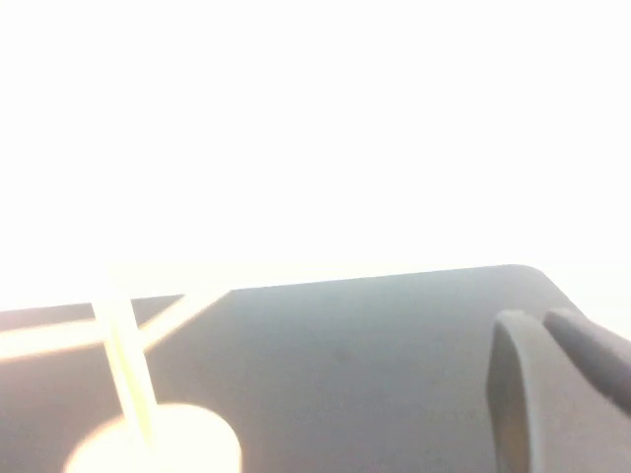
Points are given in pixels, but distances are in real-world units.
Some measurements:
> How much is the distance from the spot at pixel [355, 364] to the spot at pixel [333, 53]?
10.9 inches.
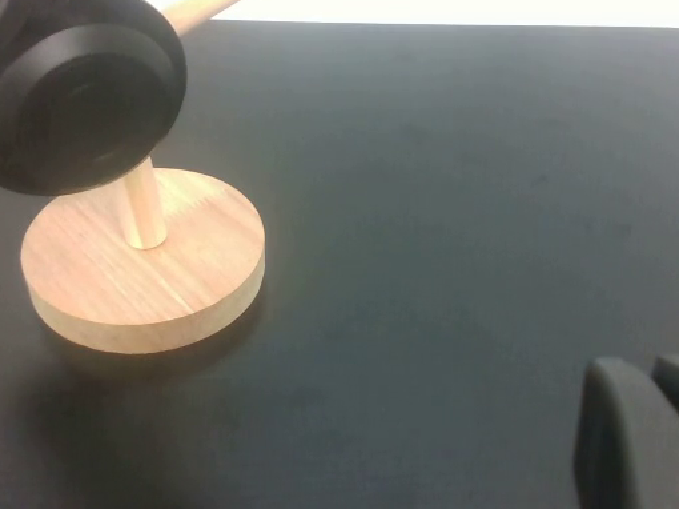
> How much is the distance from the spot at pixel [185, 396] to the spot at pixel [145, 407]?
0.7 inches.
